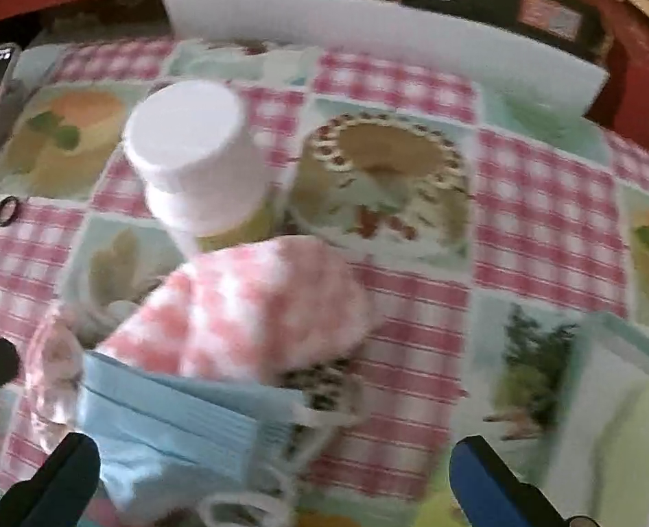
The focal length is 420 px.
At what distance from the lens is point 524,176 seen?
10.56 inches

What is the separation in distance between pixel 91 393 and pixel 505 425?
0.661ft

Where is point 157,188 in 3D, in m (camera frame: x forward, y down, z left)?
(0.160, -0.032, 0.066)

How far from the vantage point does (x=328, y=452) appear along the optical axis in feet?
0.637

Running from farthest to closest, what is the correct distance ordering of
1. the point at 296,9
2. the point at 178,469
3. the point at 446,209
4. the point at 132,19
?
the point at 132,19
the point at 296,9
the point at 446,209
the point at 178,469

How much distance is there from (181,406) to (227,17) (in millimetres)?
346

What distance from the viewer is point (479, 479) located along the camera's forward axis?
0.087 metres

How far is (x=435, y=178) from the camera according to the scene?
26.5 centimetres

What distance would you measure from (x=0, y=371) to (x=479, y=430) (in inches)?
8.92

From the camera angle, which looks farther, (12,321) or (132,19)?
(132,19)

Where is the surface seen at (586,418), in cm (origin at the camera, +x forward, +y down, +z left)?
(19.9, 8.3, -15.6)

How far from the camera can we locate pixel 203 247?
0.194 meters

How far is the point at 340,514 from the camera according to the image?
0.593ft

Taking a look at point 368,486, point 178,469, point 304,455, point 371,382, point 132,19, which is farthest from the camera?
point 132,19

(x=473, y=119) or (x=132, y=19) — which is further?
(x=132, y=19)

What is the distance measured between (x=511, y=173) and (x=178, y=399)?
0.824 ft

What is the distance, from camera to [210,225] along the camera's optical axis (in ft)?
0.591

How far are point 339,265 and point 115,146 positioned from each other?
198 millimetres

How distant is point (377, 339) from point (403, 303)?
0.025 metres

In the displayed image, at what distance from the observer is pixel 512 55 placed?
30.7 centimetres

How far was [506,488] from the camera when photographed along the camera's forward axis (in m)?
0.078

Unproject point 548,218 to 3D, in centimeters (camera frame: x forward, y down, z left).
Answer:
(25.6, -3.4, -15.2)

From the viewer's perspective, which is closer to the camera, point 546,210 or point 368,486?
point 368,486
